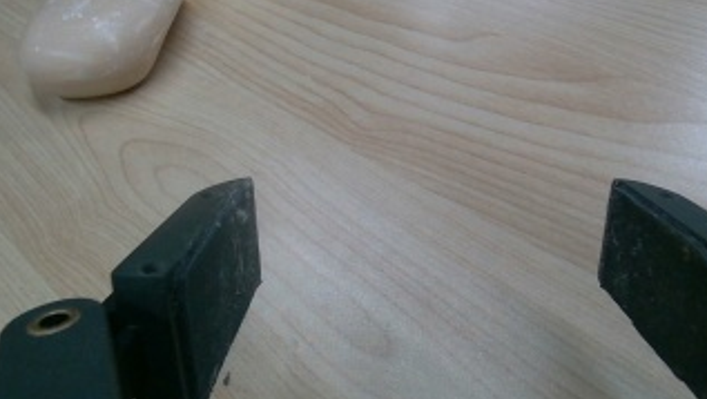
Could you work out the distance between the point at <45, 288> and the point at <569, 346>, in inches? No need to be exact. Answer: 6 inches
Could you work out the distance between the point at <413, 76> and the point at <480, 331>, in inches? No need to be exact. Answer: 4 inches
Could you work out the distance between the point at <161, 70> and the point at <85, 248>, in inches? No need to be exact. Answer: 4 inches
Find the depth of the point at <413, 76>. (in inches) No need to be exact. Answer: 7 inches
Which is the more faraway one, the point at <85, 248> or the point at <360, 275>? Answer: The point at <85, 248>
the depth at the point at <161, 70>, in inches? No need to be exact. Answer: 8 inches
Estimate the camera's range to the point at <480, 331>. (in inches) No need to be exact. Answer: 5 inches
is the point at <45, 288> behind the point at <569, 346> depth-wise Answer: Yes
